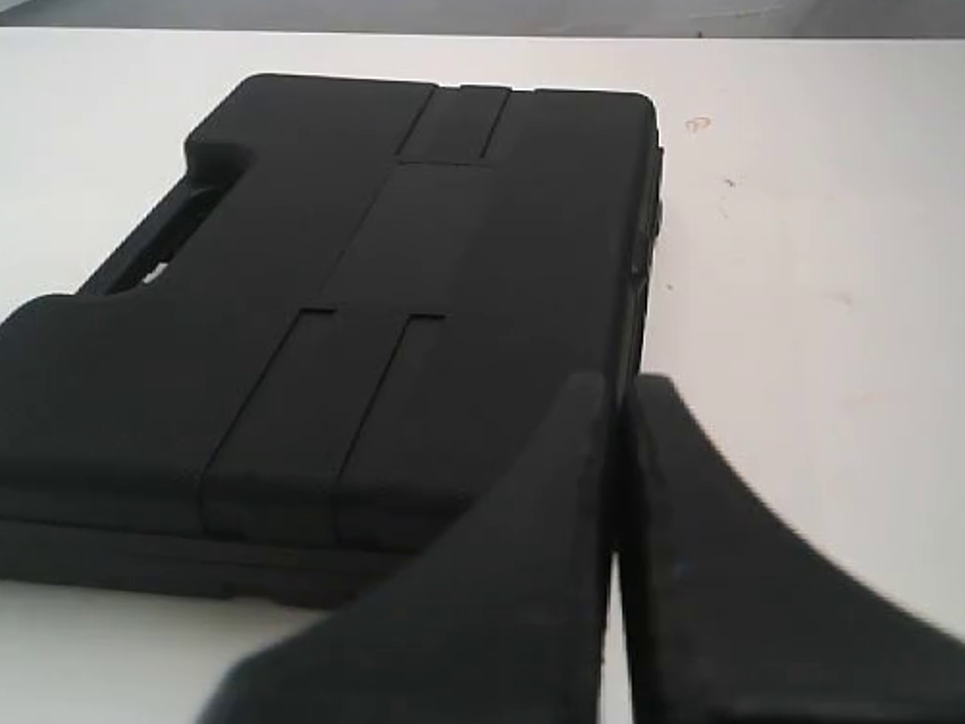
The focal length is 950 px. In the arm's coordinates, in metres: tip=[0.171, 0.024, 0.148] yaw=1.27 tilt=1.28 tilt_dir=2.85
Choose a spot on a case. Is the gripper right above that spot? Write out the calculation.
Case: pixel (359, 326)
Going straight down, the gripper lands: below the image
Offset right in the image: about -0.085 m
Offset up in the image: about 0.167 m
Image right, in the arm's axes = (cos(yaw), sin(yaw)) = (cos(1.27), sin(1.27)) = (0.296, 0.955)
Image up, in the arm's axes = (-sin(yaw), cos(yaw)) = (-0.955, 0.296)
Move = offset right * image right + offset up * image up = -0.085 * (0.296, 0.955) + 0.167 * (-0.955, 0.296) = (-0.185, -0.032) m
New position = tip + move = (0.171, 0.024) + (-0.185, -0.032) = (-0.014, -0.008) m
Length of the move = sqrt((-0.185)^2 + (-0.032)^2) = 0.188 m
Lined up (within 0.02 m)? 0.188 >= 0.02, so no
